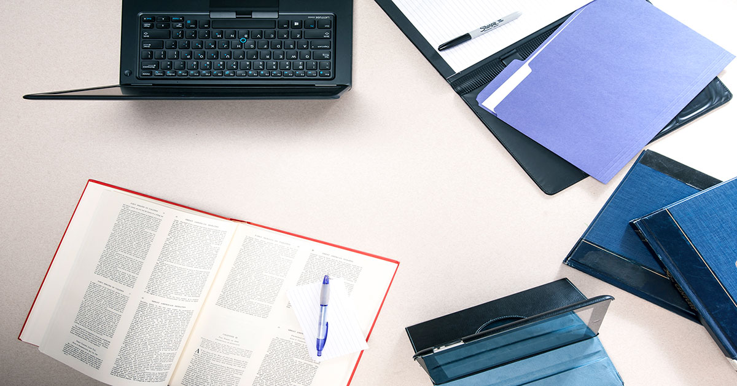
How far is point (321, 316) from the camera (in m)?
0.848
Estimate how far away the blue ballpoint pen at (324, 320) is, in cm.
83.6
